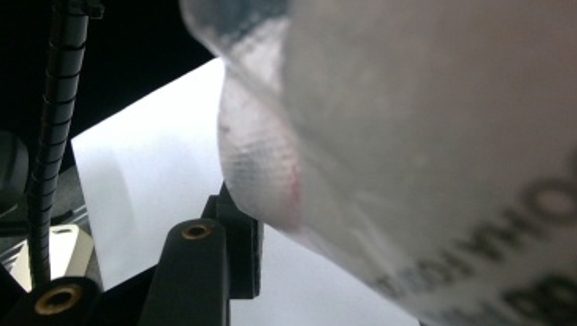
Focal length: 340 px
**Question:** Compare the spot at (22, 147) with the spot at (340, 285): which one is closer to the camera?
**Answer:** The spot at (340, 285), by the look of it.

**Question:** Is the gap between the camera and the spot at (128, 147) smaller than 0.1 metres? Reply YES or NO.
**Answer:** NO

**Question:** Guess how far the spot at (383, 315) is from the lens. (Unit: meters)
**Answer:** About 0.199 metres from the camera.

**Question:** Check whether the distance from the camera to the spot at (162, 228) is below 0.1 metres. Reply YES or NO.
**Answer:** NO

**Question:** How far do you reckon the spot at (22, 147) is from the spot at (147, 197) in meters?
**Answer:** My estimate is 0.099 metres.

**Question:** Quick one: depth of the spot at (184, 157) in meters?
**Answer:** Depth: 0.313 metres.

**Question:** At what distance from the camera does the spot at (147, 197) appear in meters?
**Answer:** That's 0.296 metres.

